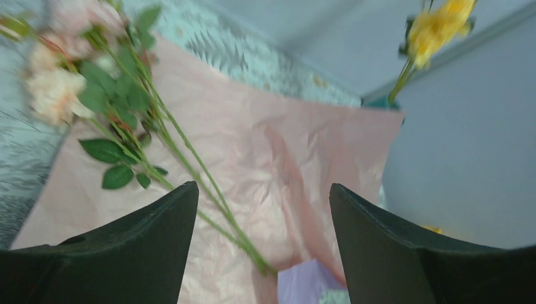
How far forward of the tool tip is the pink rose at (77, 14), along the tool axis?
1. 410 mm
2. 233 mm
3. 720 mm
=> 2
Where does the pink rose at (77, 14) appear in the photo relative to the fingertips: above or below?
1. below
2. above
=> 2
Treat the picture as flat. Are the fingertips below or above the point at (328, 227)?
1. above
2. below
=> 1
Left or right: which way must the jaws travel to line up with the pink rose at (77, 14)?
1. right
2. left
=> 2
